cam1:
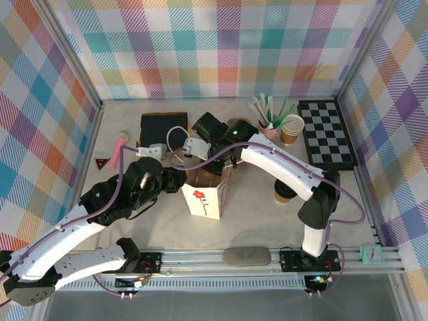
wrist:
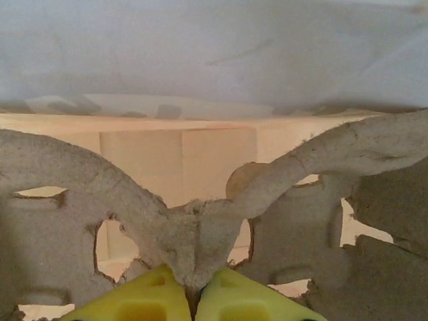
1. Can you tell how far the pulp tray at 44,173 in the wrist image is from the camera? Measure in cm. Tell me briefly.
Depth: 7.3 centimeters.
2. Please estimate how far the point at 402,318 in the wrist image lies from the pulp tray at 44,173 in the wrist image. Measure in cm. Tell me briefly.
Around 12.5 centimeters, point to point.
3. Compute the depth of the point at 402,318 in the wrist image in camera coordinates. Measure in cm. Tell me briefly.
Estimated at 12.2 centimeters.
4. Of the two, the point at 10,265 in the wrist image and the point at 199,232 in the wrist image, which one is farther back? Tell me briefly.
Farther: the point at 10,265 in the wrist image
